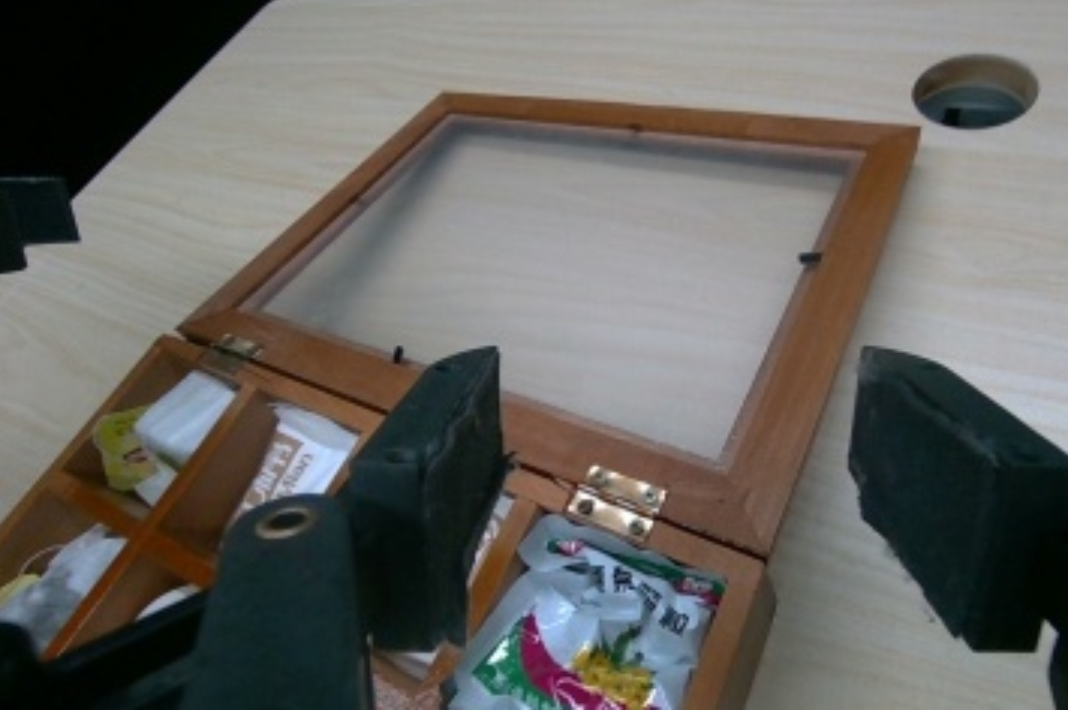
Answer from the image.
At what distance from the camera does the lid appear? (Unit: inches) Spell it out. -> twelve inches
